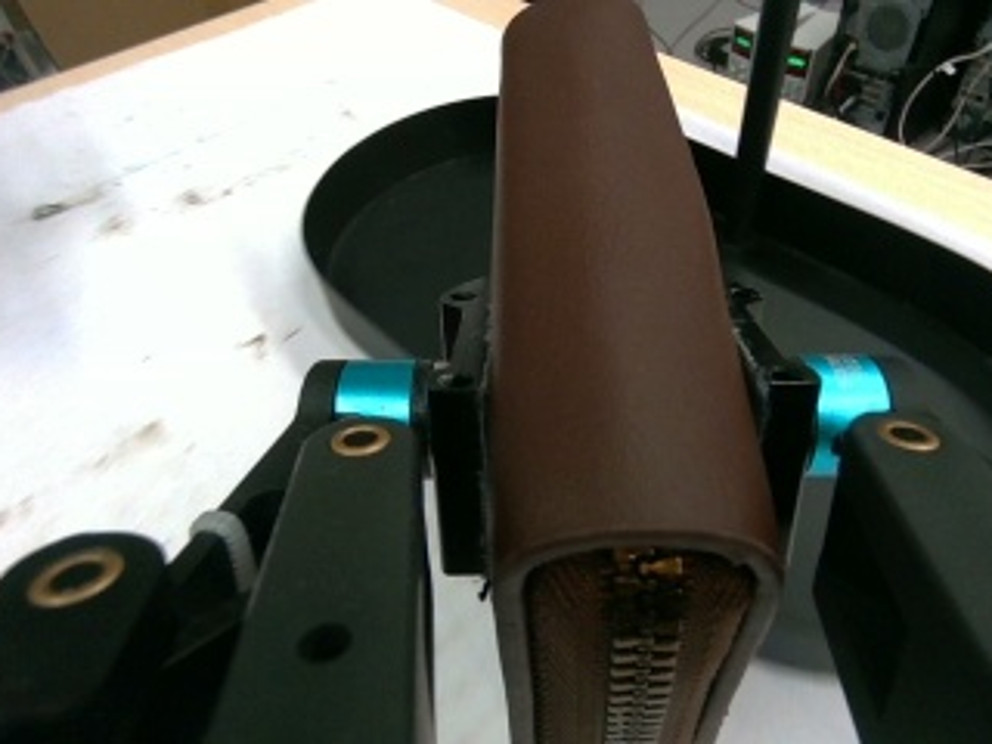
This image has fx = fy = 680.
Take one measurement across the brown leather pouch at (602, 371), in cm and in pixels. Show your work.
Physical span ≈ 3.3 cm
Opposite edges: (490, 374), (737, 369)
Apparent span = √((737 - 490)² + (374 - 369)²) = 247 px
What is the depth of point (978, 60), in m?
1.37
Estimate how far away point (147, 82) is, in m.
0.43
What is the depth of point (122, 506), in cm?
21.7
